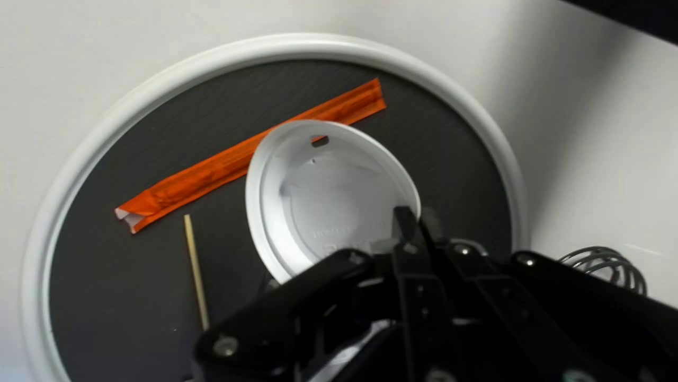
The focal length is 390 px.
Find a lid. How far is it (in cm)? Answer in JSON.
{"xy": [334, 185], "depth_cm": 18.0}
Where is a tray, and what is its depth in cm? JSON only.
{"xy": [307, 46], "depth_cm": 30.2}
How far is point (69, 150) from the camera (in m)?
0.287
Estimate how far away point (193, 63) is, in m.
0.287
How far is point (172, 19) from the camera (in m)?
0.279
